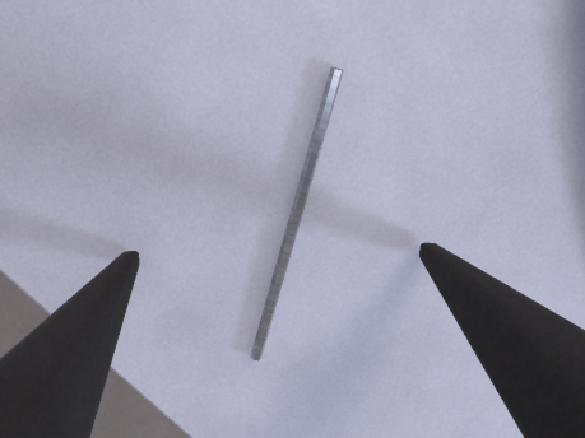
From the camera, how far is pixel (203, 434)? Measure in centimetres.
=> ~15.8 cm
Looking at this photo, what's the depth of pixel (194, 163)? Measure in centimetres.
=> ~12.7 cm
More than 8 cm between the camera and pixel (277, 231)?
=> yes
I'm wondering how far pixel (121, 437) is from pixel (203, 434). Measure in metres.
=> ~0.879 m
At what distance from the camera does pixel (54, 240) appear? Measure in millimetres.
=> ~131 mm
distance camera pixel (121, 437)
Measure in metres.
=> ~0.932 m
